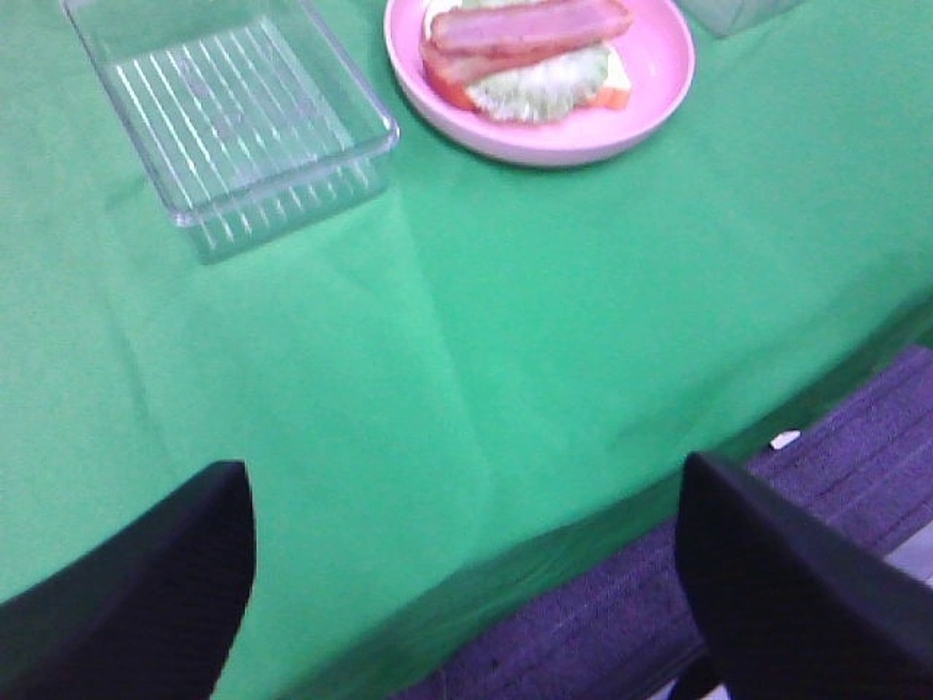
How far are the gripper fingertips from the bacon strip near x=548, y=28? 17.1 in
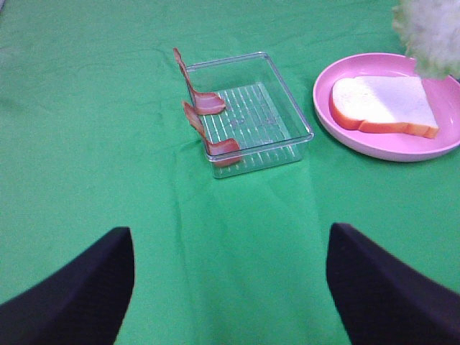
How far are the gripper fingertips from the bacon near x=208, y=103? 17.1 in
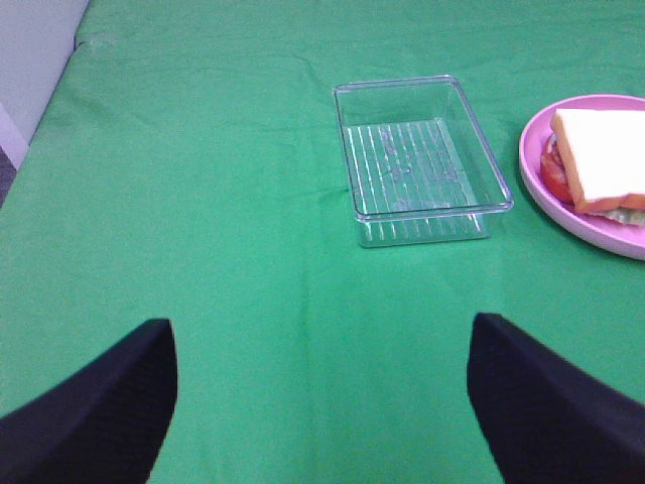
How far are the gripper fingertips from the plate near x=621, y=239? 15.0 in
